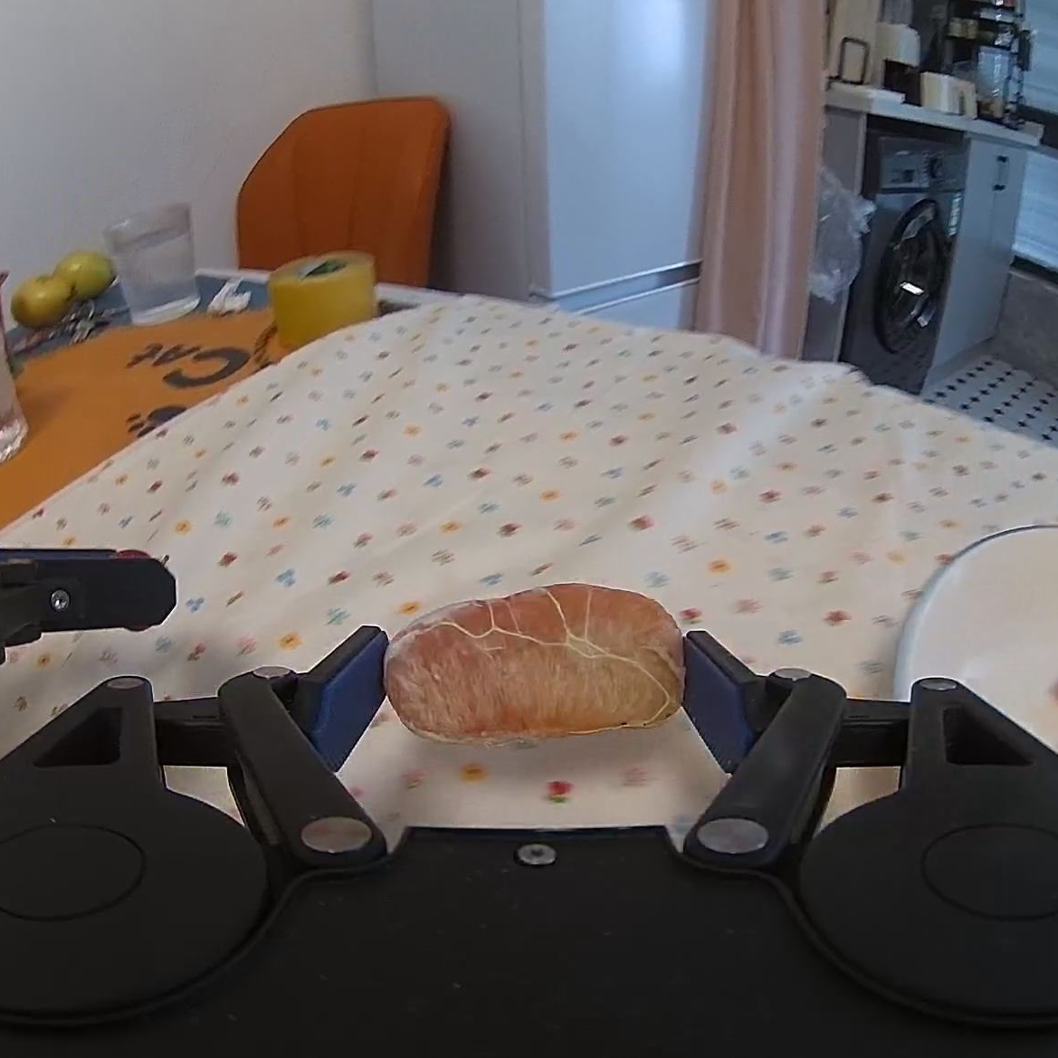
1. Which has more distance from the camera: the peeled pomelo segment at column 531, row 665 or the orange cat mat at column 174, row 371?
The orange cat mat is deeper.
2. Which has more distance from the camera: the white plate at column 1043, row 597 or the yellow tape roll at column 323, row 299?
The yellow tape roll is deeper.
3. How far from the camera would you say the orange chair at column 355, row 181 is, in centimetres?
I'd estimate 102.3cm.
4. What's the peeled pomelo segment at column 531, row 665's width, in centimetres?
Approximately 3.1cm.
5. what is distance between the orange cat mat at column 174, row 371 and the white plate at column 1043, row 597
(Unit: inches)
Straight line: 21.3in.
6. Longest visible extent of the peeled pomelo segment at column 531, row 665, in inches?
It measures roughly 2.4in.
